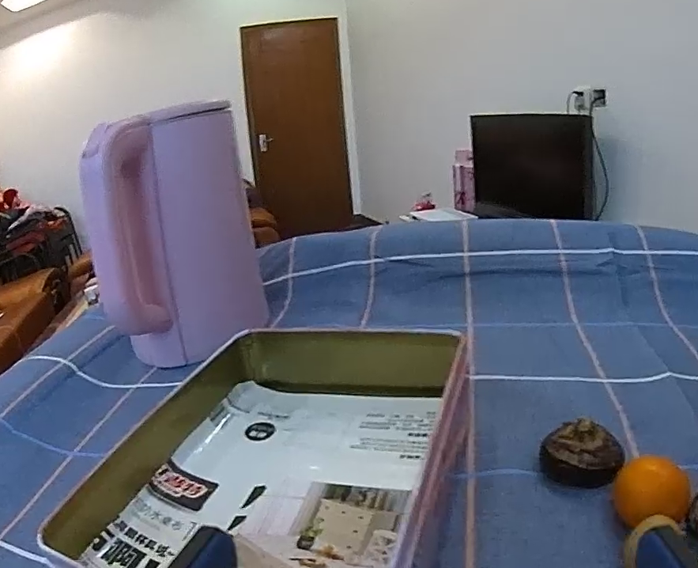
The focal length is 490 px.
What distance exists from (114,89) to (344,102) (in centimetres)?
207.4

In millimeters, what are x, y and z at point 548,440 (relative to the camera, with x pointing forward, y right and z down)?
(208, 95, 73)

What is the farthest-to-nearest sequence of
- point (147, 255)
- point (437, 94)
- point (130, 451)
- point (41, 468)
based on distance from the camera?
point (437, 94) > point (147, 255) > point (41, 468) > point (130, 451)

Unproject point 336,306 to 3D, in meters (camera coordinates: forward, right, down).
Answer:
(0.449, -0.012, 0.021)

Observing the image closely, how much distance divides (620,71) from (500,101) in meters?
0.785

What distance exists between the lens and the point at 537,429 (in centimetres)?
24.0

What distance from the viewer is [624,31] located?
4.318 ft

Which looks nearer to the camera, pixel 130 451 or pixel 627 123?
pixel 130 451

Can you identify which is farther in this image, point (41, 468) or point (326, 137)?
point (326, 137)

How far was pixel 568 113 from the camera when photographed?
5.418 ft

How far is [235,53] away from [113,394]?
420.5cm

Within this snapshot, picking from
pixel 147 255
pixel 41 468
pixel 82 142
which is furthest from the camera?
pixel 82 142

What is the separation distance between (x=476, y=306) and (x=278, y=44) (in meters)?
4.255

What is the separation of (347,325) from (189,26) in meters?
4.285

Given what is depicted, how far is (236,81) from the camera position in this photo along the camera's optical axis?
3938 mm

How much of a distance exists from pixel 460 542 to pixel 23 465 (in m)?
0.291

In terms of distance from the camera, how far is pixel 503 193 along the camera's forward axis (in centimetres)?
199.3

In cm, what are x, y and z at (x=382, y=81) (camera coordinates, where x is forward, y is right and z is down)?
(352.5, 20.1, -158.6)

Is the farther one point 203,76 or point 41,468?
point 203,76

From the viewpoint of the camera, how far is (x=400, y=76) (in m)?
3.200

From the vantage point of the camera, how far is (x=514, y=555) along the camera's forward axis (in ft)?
0.535

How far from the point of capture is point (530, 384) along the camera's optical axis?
0.284 m

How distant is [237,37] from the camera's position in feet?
12.604
